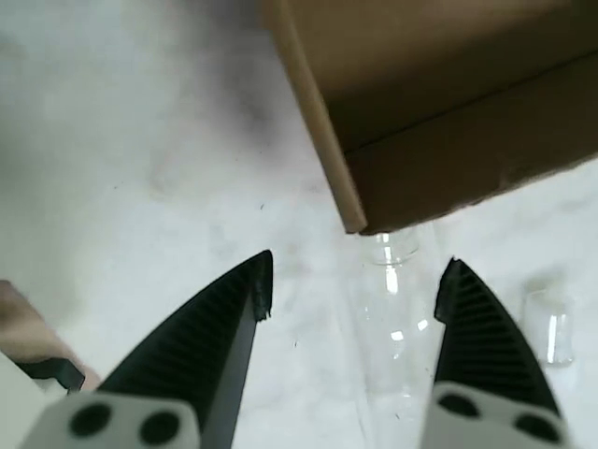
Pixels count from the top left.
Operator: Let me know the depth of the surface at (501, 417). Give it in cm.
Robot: Approx. 7.5 centimetres
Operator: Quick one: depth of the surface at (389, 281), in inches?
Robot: Approx. 7.1 inches
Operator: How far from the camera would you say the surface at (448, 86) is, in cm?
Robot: Approx. 15.1 centimetres
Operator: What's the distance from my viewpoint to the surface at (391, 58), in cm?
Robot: Approx. 14.6 centimetres
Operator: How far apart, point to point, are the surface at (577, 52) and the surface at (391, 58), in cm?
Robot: Approx. 6.8 centimetres
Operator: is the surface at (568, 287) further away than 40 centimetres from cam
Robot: Nope
